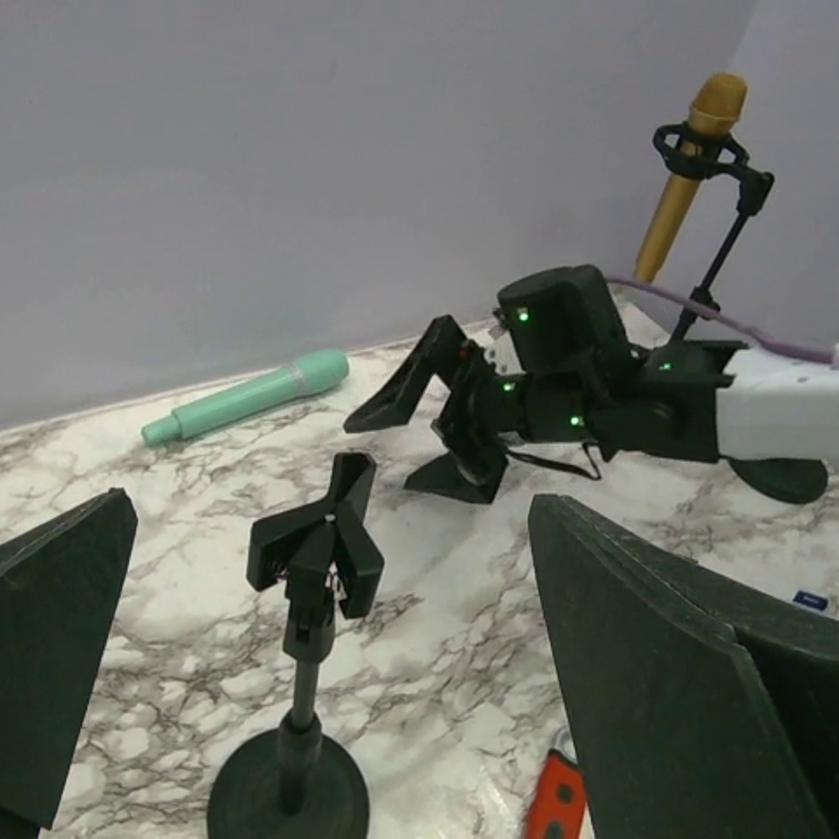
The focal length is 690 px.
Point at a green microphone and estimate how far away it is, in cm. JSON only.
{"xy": [312, 374], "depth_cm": 75.9}
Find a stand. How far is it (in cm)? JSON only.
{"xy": [292, 782], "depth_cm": 40.9}
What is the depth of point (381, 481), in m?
0.698
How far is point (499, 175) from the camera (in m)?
0.782
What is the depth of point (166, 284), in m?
0.671
